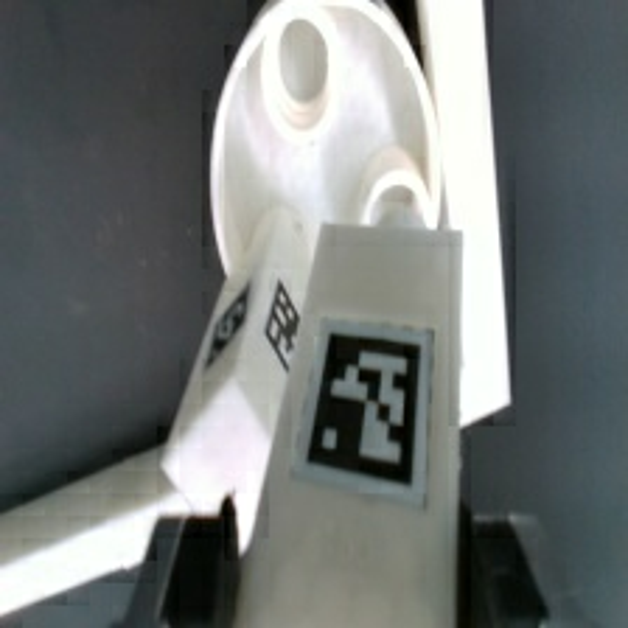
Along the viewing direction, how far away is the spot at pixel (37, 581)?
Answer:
Depth: 10.3in.
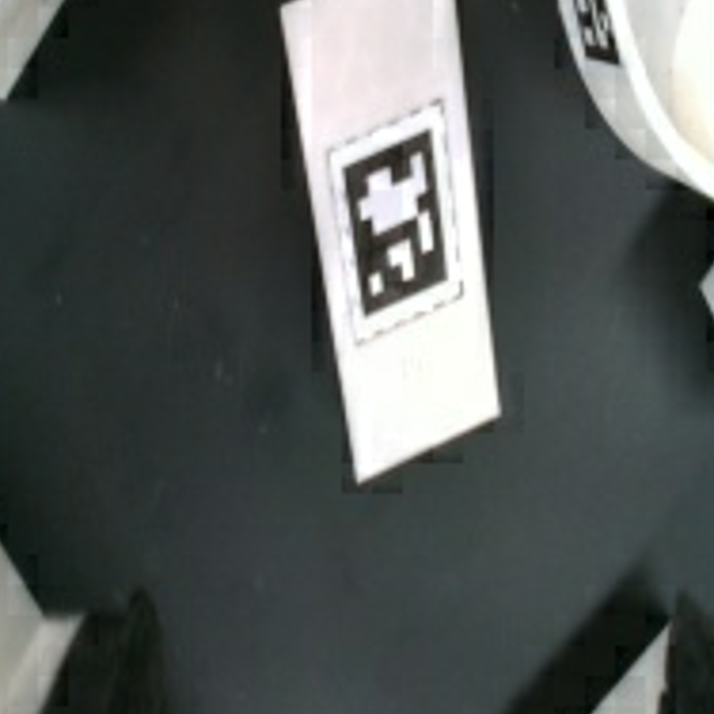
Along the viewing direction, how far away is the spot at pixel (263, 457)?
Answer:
Depth: 7.0in.
